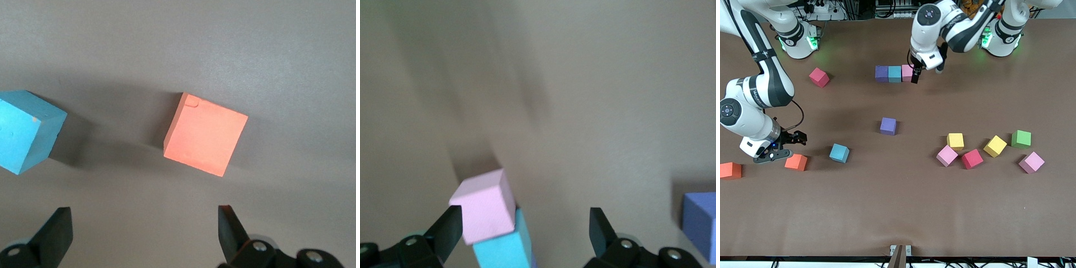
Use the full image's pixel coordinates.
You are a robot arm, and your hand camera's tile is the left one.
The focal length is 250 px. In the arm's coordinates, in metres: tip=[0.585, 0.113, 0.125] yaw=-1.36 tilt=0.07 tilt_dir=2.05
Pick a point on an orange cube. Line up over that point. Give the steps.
Orange cube: pixel (206, 135)
Spot straight below the gripper: (159, 154)
Gap right in the picture ≈ 0.048 m
Gap up in the picture ≈ 0.034 m
Picture right, in the arm's axes = (cos(yaw), sin(yaw)) = (cos(-1.36), sin(-1.36)) = (0.209, -0.978)
Picture up, in the arm's axes = (-sin(yaw), cos(yaw)) = (0.978, 0.209)
Move = gap right × picture right + gap up × picture up = 0.048 × (0.209, -0.978) + 0.034 × (0.978, 0.209) = (0.043, -0.040) m
Target = tip + move = (0.585, 0.113) + (0.043, -0.040) = (0.628, 0.073) m
Length of the move = √(0.043² + (-0.040)²) = 0.059 m
Already lined up (within 0.02 m)? 0.059 ≥ 0.02, so no
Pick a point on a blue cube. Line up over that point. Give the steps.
Blue cube: pixel (15, 130)
Spot straight below the gripper: (159, 154)
Gap right in the picture ≈ -0.133 m
Gap up in the picture ≈ 0.039 m
Picture right, in the arm's axes = (cos(yaw), sin(yaw)) = (cos(-1.36), sin(-1.36)) = (0.209, -0.978)
Picture up, in the arm's axes = (-sin(yaw), cos(yaw)) = (0.978, 0.209)
Move = gap right × picture right + gap up × picture up = -0.133 × (0.209, -0.978) + 0.039 × (0.978, 0.209) = (0.010, 0.138) m
Target = tip + move = (0.585, 0.113) + (0.010, 0.138) = (0.595, 0.251) m
Length of the move = √(0.010² + 0.138²) = 0.138 m
Already lined up (within 0.02 m)? 0.138 ≥ 0.02, so no
